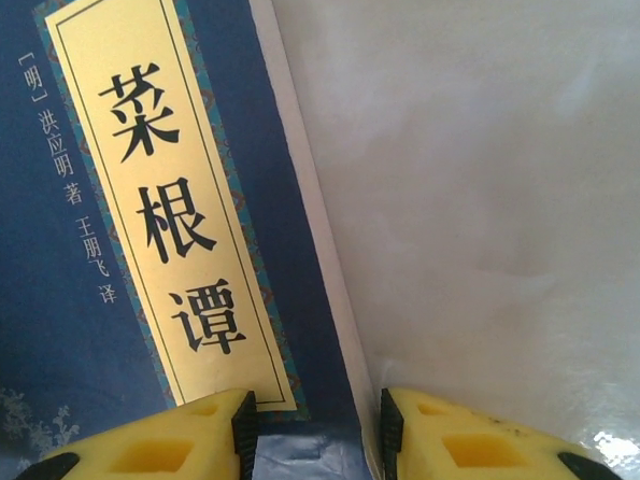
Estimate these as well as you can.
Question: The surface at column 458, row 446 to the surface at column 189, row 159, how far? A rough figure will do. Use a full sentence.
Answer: The 3D distance between the surface at column 458, row 446 and the surface at column 189, row 159 comes to 7 cm.

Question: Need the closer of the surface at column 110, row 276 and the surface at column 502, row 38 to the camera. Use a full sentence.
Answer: Comparing the surface at column 110, row 276 and the surface at column 502, row 38, the smaller distance from the camera belongs to the surface at column 502, row 38.

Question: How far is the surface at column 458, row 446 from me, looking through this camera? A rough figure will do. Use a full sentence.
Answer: Along the camera's viewing axis, the surface at column 458, row 446 is 7 cm out.

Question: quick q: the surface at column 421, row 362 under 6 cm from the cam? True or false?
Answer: false

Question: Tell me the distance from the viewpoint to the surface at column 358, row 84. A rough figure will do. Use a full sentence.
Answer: The distance between the lens and the surface at column 358, row 84 is 8 cm.

